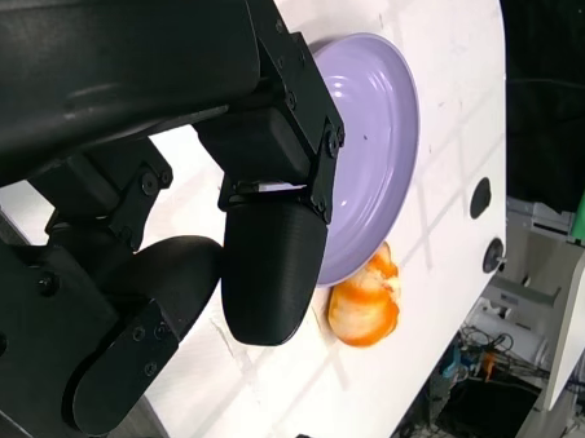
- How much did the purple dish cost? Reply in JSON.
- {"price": null, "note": "can't tell from the photo"}
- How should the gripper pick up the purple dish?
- Pinch it gently by the rim.
- Checking: how far is the plate near x=373, y=135 from my camera right now? Answer in mm.
- about 456 millimeters
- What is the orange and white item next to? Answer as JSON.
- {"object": "orange and white item", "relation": "next to", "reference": "purple dish"}
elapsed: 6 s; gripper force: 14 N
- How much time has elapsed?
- 6 s
